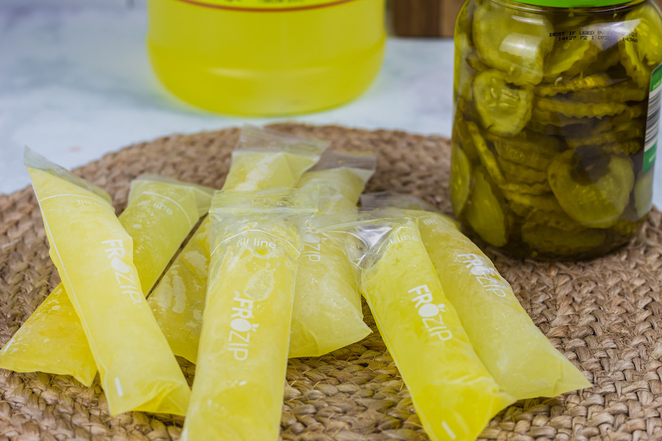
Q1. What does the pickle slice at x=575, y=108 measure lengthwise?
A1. Approximately 4.3 centimeters

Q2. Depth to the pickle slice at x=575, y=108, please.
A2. Approximately 50.1 centimeters

